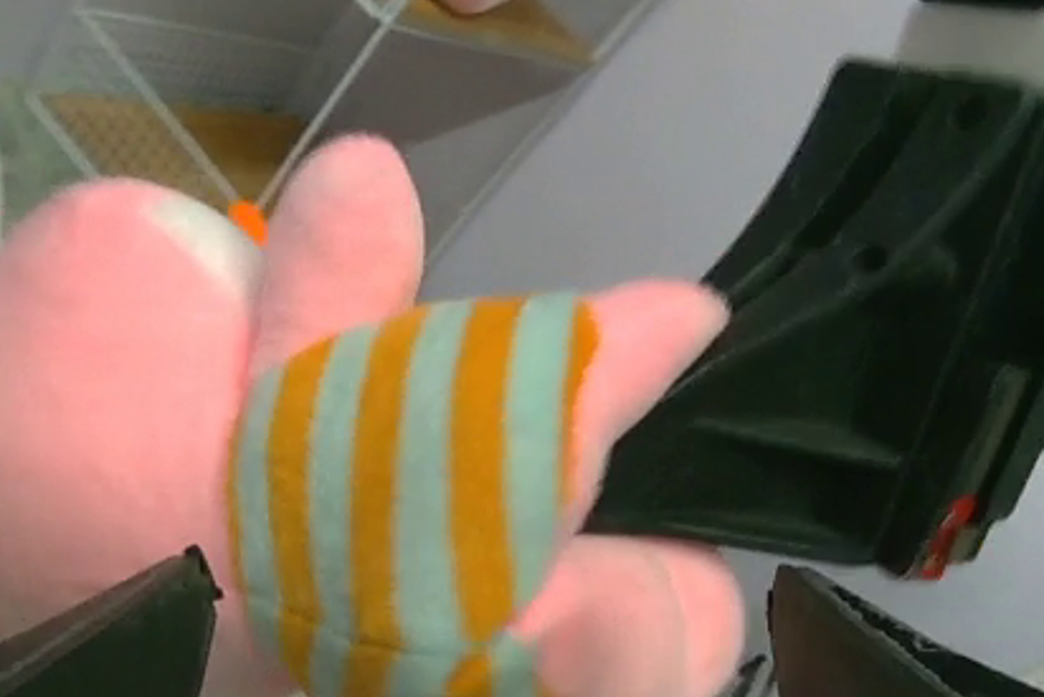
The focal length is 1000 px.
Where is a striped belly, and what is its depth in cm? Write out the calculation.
Pixel: (399, 482)
Edge pixels: (234, 524), (561, 536)
Size in pixels = sqrt((561 - 234)^2 + (536 - 524)^2) = 327 px
Actual size ≈ 5.4 cm
Distance from the camera = focal length * actual size / size in pixels = 1000 * 5.4 / 327 = 16.5 cm
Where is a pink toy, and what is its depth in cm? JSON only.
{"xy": [84, 396], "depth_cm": 17.0}
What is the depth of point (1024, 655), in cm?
83.7
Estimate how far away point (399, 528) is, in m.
0.154
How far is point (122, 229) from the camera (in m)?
0.174
